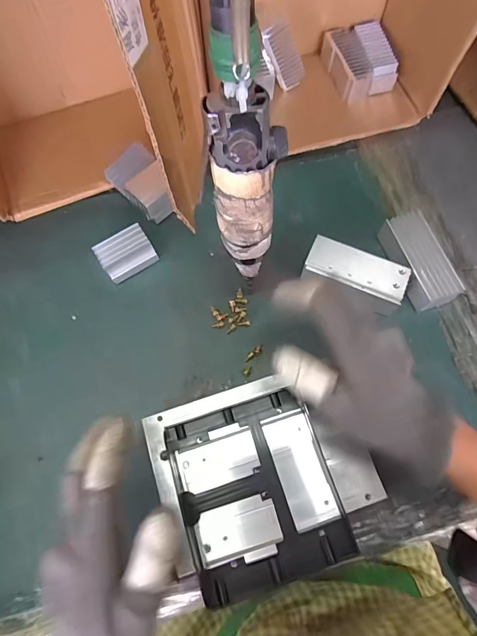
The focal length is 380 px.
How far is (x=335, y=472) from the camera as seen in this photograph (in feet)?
0.996

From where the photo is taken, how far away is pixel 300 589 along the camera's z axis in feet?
1.214

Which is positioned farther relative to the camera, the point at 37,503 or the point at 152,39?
the point at 37,503

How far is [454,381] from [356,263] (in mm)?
151

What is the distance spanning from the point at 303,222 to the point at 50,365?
314mm

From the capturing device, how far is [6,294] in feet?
1.346

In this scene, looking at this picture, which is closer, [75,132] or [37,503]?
[37,503]

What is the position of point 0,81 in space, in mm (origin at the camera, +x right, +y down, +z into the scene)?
(-275, -274, 442)

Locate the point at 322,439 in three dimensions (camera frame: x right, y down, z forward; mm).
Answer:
(69, 100, 312)

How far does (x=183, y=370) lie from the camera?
0.384 metres

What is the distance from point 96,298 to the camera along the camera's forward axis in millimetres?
415

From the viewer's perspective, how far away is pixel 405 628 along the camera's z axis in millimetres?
260

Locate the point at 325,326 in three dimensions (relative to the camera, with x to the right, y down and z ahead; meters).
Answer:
(0.059, 0.006, 0.259)

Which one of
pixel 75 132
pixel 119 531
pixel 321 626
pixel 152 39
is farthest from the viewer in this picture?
pixel 75 132

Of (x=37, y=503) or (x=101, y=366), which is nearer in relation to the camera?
(x=37, y=503)

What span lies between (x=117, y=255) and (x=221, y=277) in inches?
4.38

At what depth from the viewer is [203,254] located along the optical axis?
0.422 meters

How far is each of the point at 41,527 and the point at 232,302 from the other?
0.267m

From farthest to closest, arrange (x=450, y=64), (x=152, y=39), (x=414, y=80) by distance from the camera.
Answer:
(x=414, y=80), (x=450, y=64), (x=152, y=39)

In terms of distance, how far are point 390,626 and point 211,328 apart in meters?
0.276

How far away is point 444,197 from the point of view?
0.451 m

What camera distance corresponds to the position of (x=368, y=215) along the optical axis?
1.453 ft

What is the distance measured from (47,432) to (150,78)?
1.057 ft
